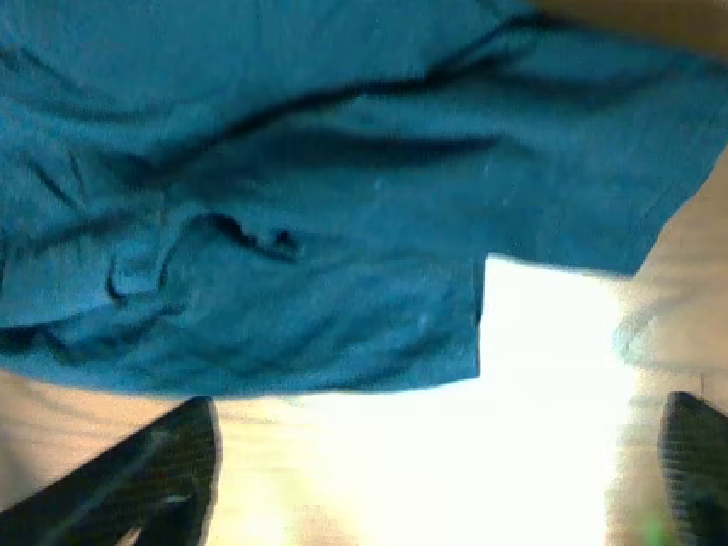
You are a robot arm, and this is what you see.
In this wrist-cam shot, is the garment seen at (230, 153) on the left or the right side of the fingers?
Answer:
left
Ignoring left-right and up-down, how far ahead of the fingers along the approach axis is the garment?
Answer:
8.7 inches
